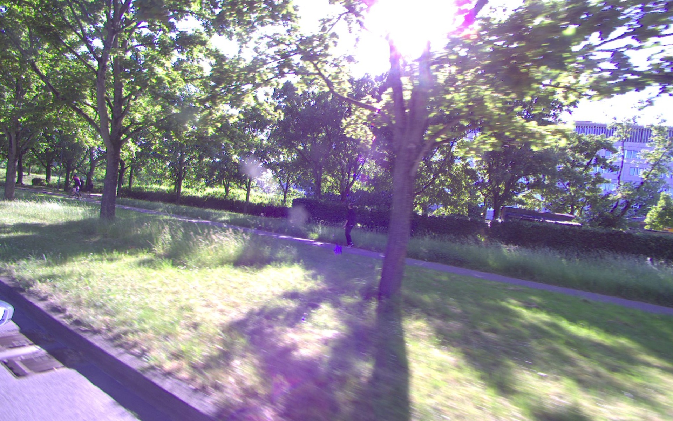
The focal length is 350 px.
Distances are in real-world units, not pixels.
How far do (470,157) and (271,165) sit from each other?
79.7ft

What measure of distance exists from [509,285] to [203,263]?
7.59m

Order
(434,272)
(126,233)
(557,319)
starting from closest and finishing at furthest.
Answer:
1. (557,319)
2. (126,233)
3. (434,272)

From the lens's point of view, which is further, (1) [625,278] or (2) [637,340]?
(1) [625,278]

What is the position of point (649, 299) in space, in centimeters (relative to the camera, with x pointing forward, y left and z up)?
(1016, -915, -223)

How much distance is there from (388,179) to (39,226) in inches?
1057

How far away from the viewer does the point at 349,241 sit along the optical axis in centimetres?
1473

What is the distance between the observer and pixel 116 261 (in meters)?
6.26

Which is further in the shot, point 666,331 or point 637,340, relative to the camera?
point 666,331

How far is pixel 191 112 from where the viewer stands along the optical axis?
9.94 meters

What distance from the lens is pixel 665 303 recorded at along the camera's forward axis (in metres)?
9.87

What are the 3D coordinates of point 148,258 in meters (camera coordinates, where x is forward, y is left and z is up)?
(6.87, 3.76, -0.74)

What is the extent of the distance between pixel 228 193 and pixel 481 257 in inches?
1274

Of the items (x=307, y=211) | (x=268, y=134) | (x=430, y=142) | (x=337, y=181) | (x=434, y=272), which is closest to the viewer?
(x=430, y=142)

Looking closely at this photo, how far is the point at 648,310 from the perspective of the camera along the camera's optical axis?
7980mm

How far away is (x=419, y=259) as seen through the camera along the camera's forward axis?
13715 millimetres

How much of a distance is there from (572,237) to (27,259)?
24165 millimetres

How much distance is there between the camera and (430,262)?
44.0 ft

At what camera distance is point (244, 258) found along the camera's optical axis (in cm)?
759

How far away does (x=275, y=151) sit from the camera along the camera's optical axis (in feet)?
104

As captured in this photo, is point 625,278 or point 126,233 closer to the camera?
point 126,233

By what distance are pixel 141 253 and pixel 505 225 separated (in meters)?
20.4

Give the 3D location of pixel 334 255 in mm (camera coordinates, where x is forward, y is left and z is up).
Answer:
(11297, 102, -1131)
